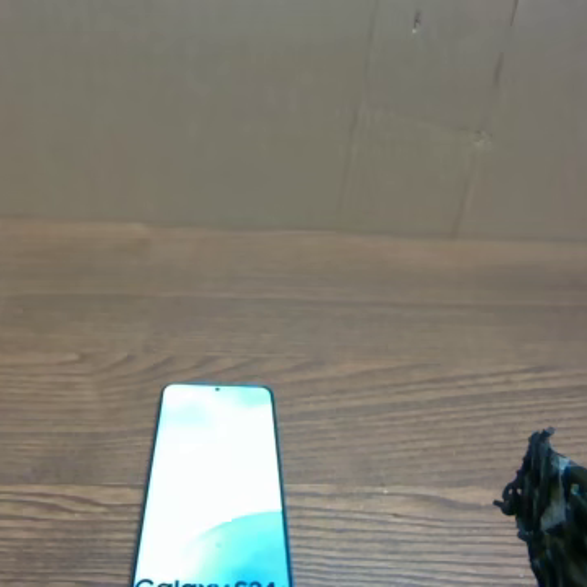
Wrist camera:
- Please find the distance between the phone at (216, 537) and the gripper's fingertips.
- 0.187 m.
